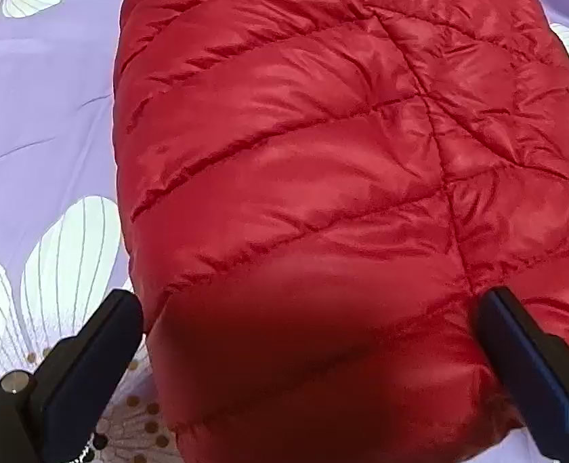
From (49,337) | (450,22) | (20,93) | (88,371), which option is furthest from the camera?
(20,93)

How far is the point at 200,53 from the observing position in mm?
114

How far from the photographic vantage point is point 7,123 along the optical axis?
0.784ft

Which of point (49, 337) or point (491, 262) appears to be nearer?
point (491, 262)

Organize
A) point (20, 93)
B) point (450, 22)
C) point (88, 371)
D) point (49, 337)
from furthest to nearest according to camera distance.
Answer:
point (20, 93), point (49, 337), point (450, 22), point (88, 371)

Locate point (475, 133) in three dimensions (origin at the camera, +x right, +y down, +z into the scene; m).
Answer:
(0.058, -0.029, 0.114)

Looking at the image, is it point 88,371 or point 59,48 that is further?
point 59,48

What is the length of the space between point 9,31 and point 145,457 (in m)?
0.348

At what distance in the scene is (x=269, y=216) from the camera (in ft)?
0.340

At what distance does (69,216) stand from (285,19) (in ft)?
0.558

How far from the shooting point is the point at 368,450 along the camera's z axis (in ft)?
0.297

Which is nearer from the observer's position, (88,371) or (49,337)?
(88,371)

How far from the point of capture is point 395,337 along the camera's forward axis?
0.098 metres

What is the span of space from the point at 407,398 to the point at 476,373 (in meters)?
0.019

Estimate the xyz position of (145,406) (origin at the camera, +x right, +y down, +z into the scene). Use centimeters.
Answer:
(-6.4, 8.1, 17.2)

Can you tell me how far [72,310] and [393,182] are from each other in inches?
6.63

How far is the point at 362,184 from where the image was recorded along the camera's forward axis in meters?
0.105

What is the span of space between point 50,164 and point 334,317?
8.47 inches

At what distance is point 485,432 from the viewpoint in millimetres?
91

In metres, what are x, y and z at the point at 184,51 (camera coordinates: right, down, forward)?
(-0.031, -0.054, 0.116)

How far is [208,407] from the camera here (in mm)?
100

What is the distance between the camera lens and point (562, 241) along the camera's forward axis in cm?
10.8
